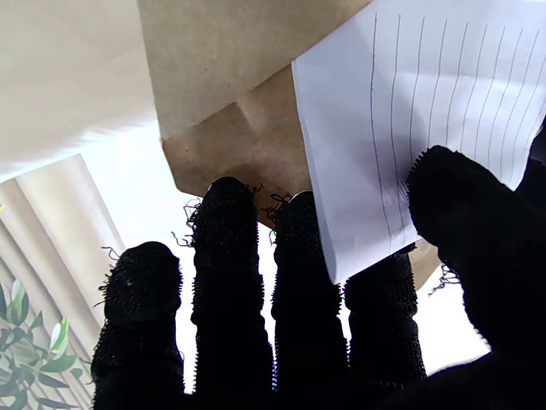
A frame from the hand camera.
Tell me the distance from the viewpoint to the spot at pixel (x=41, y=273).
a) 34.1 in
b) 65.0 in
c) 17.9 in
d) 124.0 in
c)
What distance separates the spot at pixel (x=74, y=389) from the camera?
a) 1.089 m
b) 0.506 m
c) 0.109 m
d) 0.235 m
b)
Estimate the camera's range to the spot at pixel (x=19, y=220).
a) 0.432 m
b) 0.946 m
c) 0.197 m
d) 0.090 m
a)
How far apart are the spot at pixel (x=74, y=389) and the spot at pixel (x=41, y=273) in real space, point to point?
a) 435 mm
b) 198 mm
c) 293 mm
b)
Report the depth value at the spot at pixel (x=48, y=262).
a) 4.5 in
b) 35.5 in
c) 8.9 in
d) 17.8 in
d)
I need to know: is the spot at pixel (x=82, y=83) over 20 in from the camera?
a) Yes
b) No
b)
